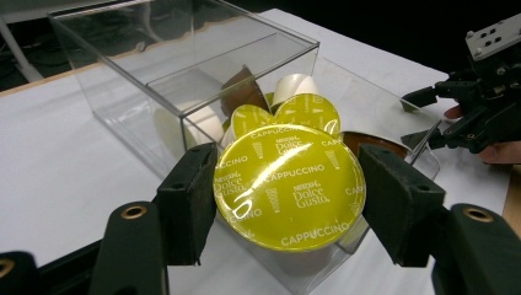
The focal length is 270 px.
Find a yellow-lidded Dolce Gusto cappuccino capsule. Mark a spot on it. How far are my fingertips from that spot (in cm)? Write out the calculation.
Where the fingertips would meet: pixel (283, 165), depth ~ 11.4 cm
Yellow-lidded Dolce Gusto cappuccino capsule: pixel (290, 181), depth ~ 9.0 cm
Ahead = object depth - fingertip depth = 9.0 - 11.4 = -2.4 cm
Right of the fingertips ~ 0.1 cm
Down from the fingertips ~ 0.4 cm
Total distance = sqrt(ahead**2 + right**2 + down**2) = sqrt((-2.4)**2 + 0.1**2 + 0.4**2) = 2.4 cm
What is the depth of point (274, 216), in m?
0.086
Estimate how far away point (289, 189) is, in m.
0.089
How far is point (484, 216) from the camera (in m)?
0.065
